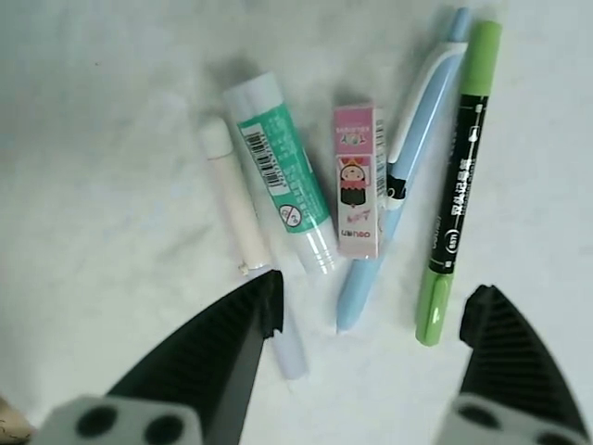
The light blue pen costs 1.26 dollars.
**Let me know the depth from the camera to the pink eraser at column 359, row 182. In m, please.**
About 0.154 m

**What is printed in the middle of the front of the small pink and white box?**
a cartoon character

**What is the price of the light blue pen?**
1.26 dollars

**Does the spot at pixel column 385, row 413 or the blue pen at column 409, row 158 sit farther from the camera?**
The spot at pixel column 385, row 413

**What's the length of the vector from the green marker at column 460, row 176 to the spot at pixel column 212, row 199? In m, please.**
About 0.102 m

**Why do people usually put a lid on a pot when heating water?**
A lid keeps the heat in so the water boils faster.

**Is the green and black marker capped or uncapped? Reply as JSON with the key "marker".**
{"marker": "capped"}

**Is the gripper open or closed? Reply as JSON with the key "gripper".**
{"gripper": "open"}

